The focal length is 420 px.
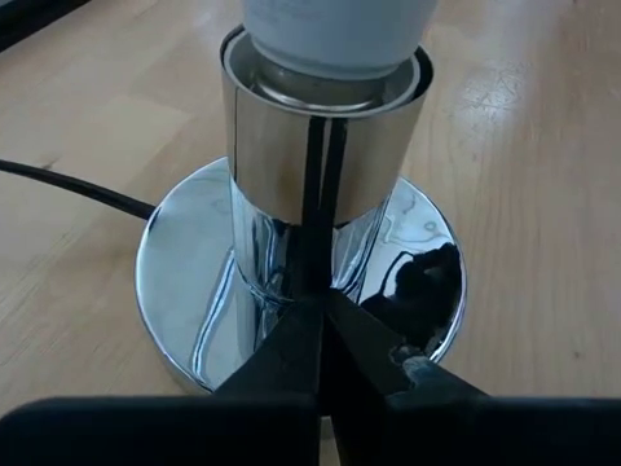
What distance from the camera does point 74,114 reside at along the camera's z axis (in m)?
0.215

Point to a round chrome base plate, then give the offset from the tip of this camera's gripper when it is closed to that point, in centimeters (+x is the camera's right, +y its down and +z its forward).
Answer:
(189,260), offset (-4.6, -1.0, 3.7)

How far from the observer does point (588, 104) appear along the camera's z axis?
25.0cm

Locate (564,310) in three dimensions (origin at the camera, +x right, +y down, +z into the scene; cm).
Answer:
(9.6, 2.9, 16.4)

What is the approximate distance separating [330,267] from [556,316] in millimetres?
106

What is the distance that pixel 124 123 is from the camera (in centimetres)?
21.5

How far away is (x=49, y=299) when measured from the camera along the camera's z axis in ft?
0.497

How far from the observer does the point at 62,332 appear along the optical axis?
5.69 inches

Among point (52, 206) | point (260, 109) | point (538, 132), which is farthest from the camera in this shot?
point (538, 132)

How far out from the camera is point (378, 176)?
0.306ft

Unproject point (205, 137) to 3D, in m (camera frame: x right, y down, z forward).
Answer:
(-0.056, -0.050, 0.218)

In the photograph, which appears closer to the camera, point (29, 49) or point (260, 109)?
point (260, 109)

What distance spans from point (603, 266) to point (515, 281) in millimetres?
40

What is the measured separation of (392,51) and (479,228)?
0.130m

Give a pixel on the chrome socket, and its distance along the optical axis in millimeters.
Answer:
(324, 144), 83 millimeters

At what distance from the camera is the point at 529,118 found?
23.8 centimetres

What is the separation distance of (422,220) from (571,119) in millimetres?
140

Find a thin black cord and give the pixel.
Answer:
(10,167)

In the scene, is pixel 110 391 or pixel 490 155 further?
pixel 490 155

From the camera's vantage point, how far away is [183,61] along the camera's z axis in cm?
25.5
